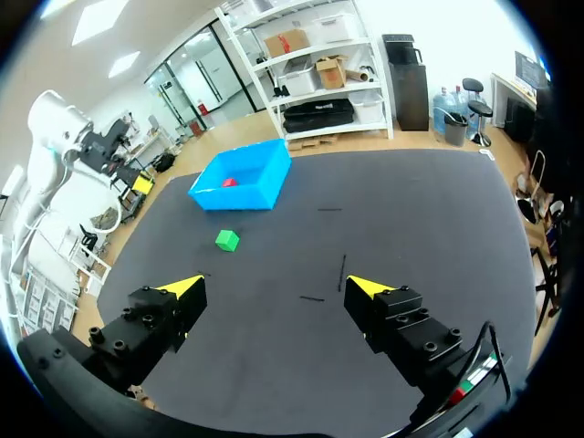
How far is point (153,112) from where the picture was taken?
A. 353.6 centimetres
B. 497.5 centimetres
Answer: A
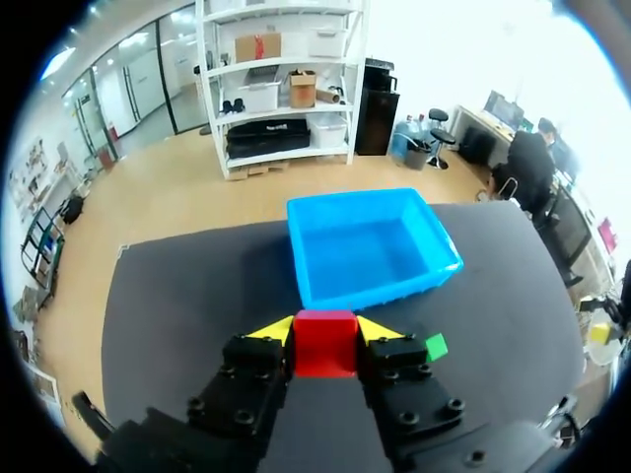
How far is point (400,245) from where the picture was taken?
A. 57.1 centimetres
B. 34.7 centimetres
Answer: B
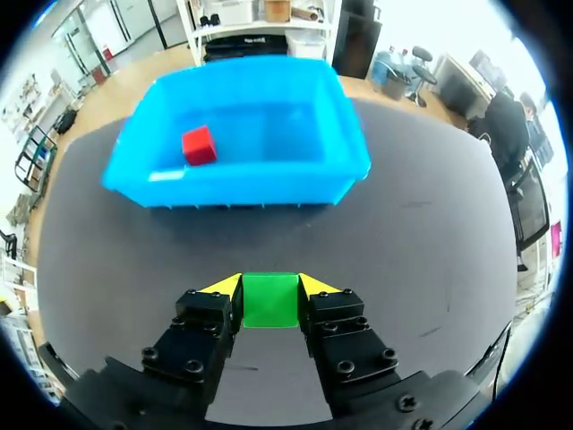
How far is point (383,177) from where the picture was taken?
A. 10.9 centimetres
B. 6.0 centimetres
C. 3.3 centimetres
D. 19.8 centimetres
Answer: D
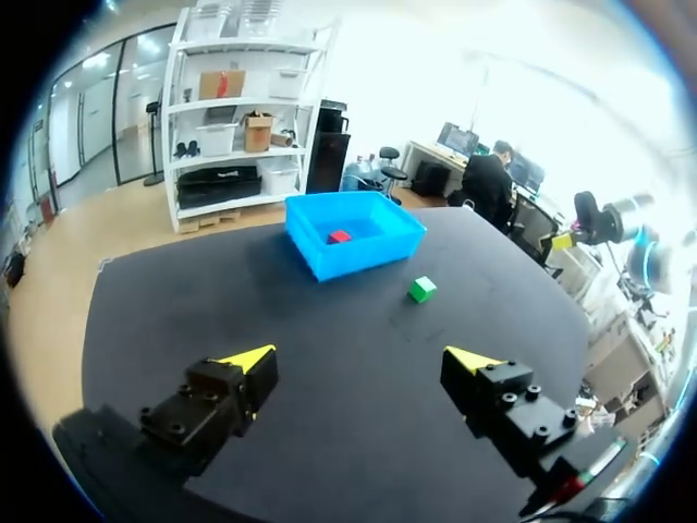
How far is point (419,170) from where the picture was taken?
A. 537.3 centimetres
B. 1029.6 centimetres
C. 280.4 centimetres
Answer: C
